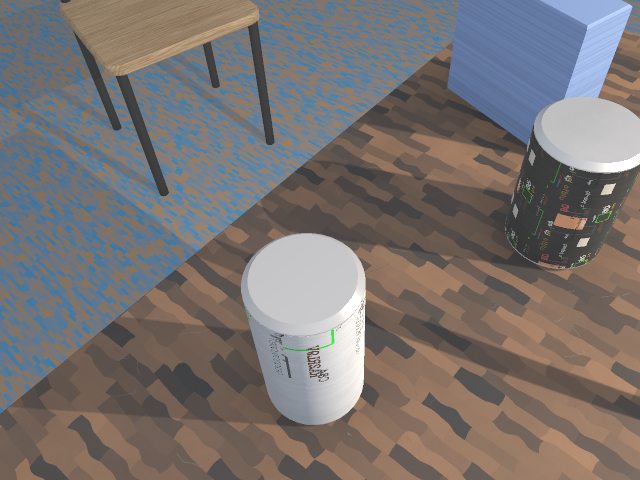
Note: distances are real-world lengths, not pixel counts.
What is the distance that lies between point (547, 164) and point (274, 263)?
197mm

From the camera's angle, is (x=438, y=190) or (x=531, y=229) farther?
(x=438, y=190)

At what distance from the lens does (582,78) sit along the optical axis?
0.47 metres

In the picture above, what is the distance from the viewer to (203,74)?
2.19 meters

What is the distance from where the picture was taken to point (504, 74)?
521mm

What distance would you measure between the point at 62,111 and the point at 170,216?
69.3 centimetres

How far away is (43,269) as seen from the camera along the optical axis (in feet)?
5.41

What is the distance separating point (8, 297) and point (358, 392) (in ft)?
4.88

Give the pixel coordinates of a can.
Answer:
(573, 181)

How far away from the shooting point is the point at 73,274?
1631 mm

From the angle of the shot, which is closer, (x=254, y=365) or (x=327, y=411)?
(x=327, y=411)

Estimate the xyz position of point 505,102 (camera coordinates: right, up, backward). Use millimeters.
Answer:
(168, 124, -537)

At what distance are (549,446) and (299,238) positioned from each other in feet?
0.68

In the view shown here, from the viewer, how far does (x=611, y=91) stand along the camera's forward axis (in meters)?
0.58

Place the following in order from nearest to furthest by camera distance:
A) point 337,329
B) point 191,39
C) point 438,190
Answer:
point 337,329
point 438,190
point 191,39

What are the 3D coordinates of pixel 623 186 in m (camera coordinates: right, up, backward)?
(0.197, 0.035, -0.384)

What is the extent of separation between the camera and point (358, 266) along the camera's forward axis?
315mm

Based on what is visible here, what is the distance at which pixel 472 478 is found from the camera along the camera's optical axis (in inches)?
14.17
